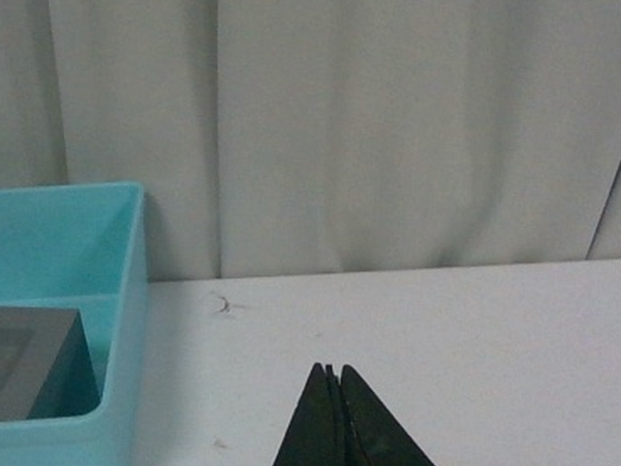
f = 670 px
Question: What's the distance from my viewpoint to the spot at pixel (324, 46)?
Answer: 45.5 cm

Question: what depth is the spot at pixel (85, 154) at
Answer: 48.7 cm

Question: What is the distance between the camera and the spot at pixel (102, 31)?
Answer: 43.4 cm

